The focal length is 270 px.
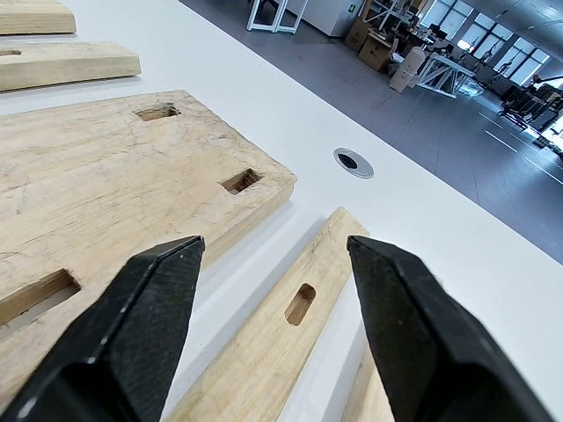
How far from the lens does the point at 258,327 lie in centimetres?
13.4

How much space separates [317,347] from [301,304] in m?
0.029

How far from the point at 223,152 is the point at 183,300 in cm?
14.9

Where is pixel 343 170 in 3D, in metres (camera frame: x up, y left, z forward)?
(0.070, -0.078, 0.323)

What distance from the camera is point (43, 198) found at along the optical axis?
0.129m

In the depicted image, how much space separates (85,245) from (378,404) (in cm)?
15.8

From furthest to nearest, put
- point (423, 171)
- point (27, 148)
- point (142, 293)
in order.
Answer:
point (423, 171), point (27, 148), point (142, 293)

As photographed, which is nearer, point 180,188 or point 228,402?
point 228,402

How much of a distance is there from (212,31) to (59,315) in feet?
1.692

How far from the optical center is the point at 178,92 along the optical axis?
9.53 inches

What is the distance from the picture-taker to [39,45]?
217 mm

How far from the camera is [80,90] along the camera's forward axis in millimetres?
235

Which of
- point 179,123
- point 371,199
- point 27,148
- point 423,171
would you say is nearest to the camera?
point 27,148

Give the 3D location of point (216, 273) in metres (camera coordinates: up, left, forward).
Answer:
(-0.030, 0.040, 0.170)

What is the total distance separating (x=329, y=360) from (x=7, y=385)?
14.4 cm

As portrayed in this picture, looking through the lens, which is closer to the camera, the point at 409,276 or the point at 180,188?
the point at 409,276

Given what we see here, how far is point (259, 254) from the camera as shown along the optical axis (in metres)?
0.193

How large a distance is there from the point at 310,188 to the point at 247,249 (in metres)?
0.113

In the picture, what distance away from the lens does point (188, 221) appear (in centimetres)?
15.3

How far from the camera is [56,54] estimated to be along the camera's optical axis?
0.215m

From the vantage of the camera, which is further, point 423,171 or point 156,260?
point 423,171

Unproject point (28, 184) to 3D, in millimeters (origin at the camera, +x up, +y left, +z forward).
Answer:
(22, 124, 131)

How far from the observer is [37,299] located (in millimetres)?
112
